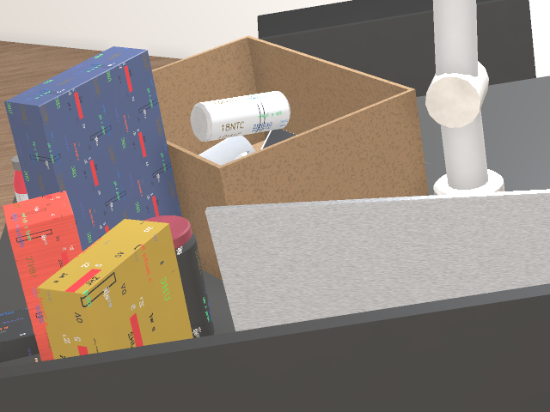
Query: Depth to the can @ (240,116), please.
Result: 2.00 m
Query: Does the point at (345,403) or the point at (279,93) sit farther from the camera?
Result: the point at (279,93)
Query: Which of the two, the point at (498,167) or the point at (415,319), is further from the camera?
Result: the point at (498,167)
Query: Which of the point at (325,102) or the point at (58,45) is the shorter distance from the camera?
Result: the point at (325,102)
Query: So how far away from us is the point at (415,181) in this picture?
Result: 1.94 m
